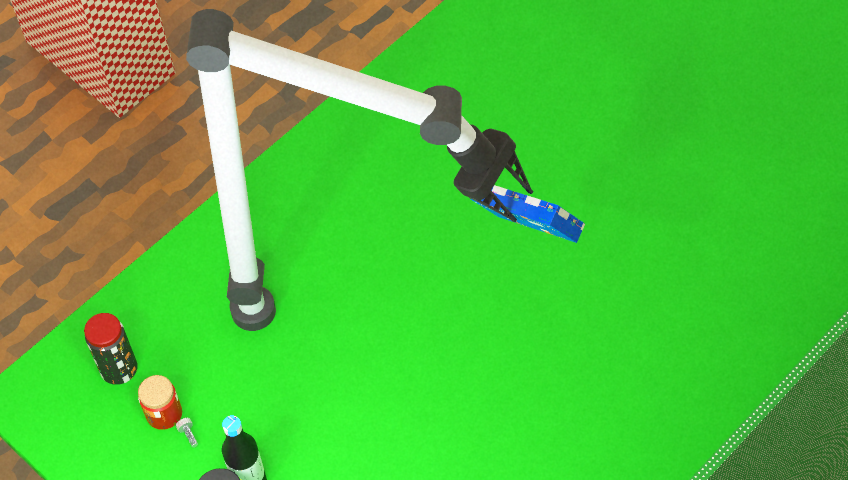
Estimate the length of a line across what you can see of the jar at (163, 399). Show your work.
Actual size ≈ 6.5 cm
Endpoints: (142, 409), (176, 395)
Size in the image = √((176 - 142)² + (409 - 395)²) = 37 px
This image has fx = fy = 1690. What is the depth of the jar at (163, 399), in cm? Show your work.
Depth = focal length × actual size / size in the image = 1690 × 6.5 / 37 = 296.9 cm
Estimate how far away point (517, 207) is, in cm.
278.7
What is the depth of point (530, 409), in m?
3.016
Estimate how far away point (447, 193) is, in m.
3.275
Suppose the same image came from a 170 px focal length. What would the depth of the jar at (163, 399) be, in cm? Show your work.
Depth = focal length × actual size / size in the image = 170 × 6.5 / 37 = 29.9 cm
